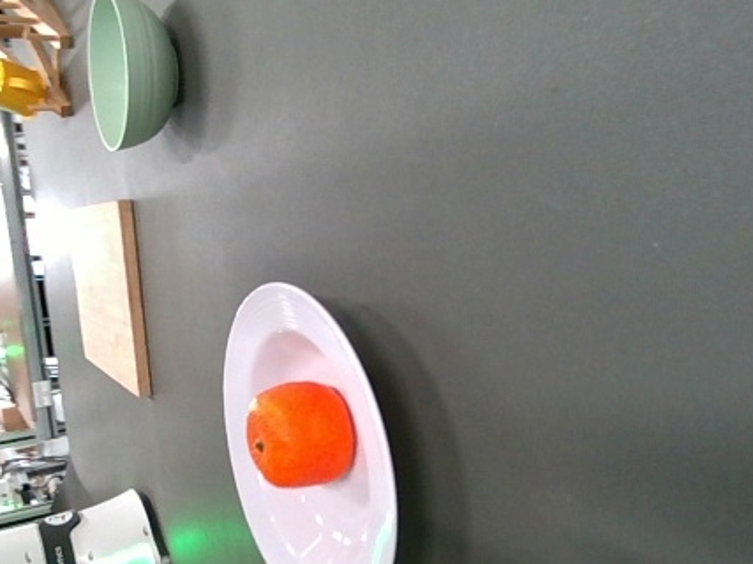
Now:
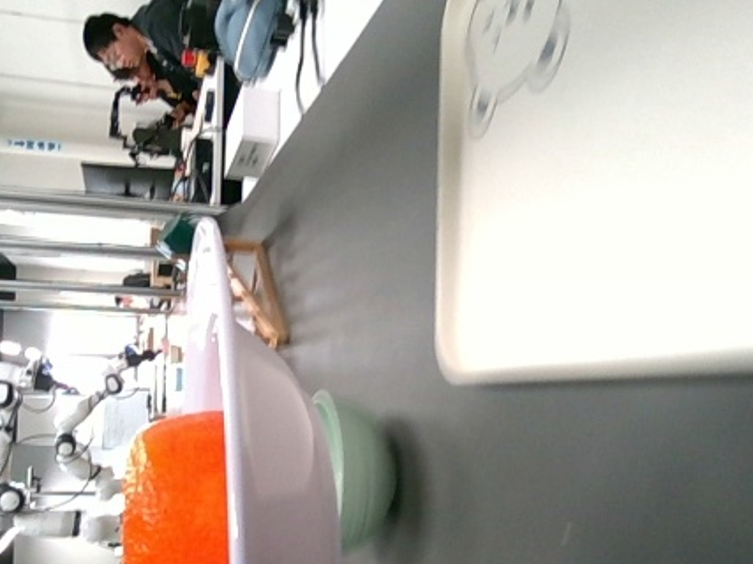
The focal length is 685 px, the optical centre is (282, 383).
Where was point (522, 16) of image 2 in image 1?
out of view
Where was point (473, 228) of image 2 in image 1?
out of view
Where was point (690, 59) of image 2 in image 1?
out of view
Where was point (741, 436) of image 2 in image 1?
out of view
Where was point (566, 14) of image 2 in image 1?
out of view
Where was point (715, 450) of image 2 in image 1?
out of view
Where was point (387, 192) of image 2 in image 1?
out of view
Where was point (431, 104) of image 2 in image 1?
out of view
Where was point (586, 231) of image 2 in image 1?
out of view
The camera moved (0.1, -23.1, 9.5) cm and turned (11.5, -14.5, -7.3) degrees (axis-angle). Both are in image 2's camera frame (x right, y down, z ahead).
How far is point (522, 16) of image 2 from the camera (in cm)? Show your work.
In image 1: out of view, so can't triangulate
Estimated depth ≈ 38.0 cm
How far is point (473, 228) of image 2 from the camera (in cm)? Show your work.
In image 1: out of view, so can't triangulate
Estimated depth ≈ 43.1 cm
